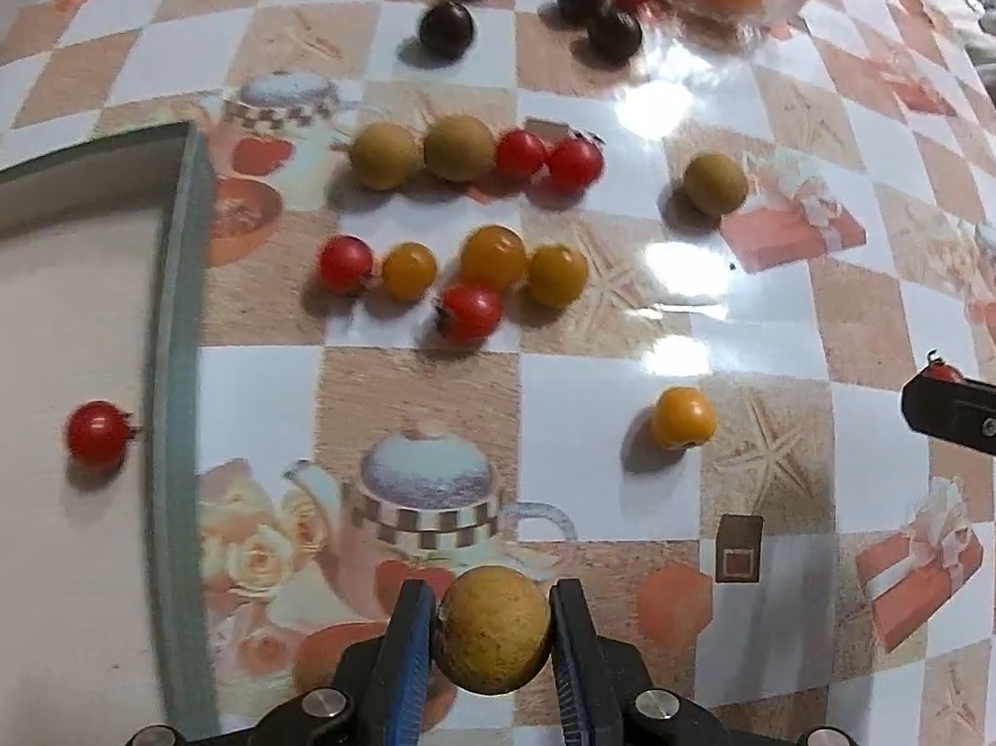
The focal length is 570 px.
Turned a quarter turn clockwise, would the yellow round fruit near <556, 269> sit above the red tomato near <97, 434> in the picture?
No.
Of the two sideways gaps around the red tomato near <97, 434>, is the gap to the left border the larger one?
No.
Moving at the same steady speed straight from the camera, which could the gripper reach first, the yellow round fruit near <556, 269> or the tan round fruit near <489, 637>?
The tan round fruit.
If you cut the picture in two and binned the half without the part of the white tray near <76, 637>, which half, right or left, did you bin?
Right.
